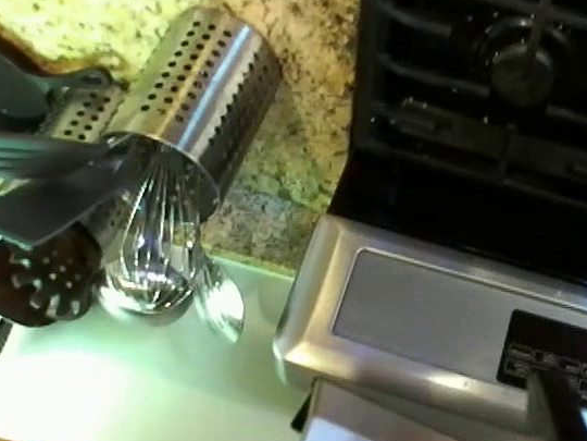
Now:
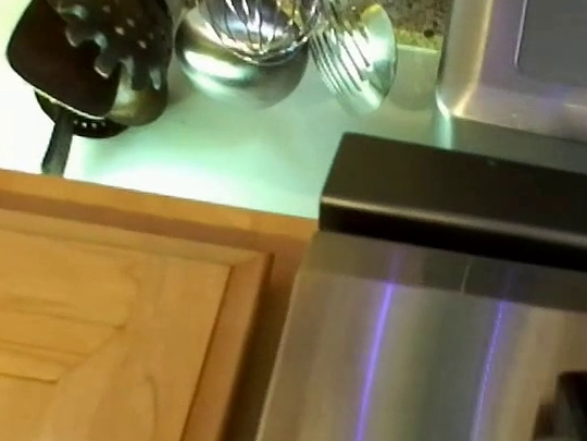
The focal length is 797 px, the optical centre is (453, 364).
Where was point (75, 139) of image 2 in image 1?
[15, 328]
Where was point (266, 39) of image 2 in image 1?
[160, 288]
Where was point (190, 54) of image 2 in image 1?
[105, 290]
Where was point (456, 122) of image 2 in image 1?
[286, 364]
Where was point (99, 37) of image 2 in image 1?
[36, 281]
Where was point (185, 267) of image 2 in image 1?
out of view
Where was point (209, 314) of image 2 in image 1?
out of view
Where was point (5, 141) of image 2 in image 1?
out of view
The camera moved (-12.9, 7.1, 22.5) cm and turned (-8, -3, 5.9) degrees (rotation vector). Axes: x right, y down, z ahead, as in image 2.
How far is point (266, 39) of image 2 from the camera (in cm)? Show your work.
In image 1: (160, 288)
Lens distortion: small
Without the rotation = (160, 288) rotated by (8, 3, -5.9) degrees = (189, 205)
Parallax in y = 205 - 39 = 166 px
Pixels from centre = 205 - 364 = -159 px
Depth = (focal length * move down - pixels from centre * move ahead) / parallax = (797 * 7.1 - (-159) * 22.5) / 166 = (5658.7 - (-3577.5)) / 166 = 9236.2 / 166 = 55.6 cm
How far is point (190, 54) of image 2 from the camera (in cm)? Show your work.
In image 1: (105, 290)
Lens distortion: small
Without the rotation = (105, 290) rotated by (8, 3, -5.9) degrees = (136, 213)
Parallax in y = 213 - 54 = 159 px
Pixels from centre = 213 - 364 = -151 px
Depth = (focal length * move down - pixels from centre * move ahead) / parallax = (797 * 7.1 - (-151) * 22.5) / 159 = (5658.7 - (-3397.5)) / 159 = 9056.2 / 159 = 57.0 cm
